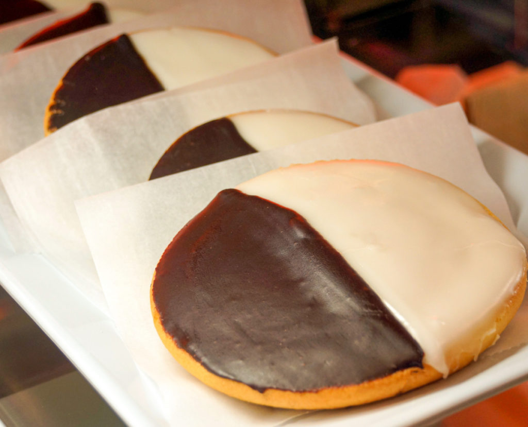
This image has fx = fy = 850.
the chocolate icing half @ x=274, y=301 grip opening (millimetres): 55
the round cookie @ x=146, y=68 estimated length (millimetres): 98
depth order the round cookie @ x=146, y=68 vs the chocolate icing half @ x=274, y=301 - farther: round cookie
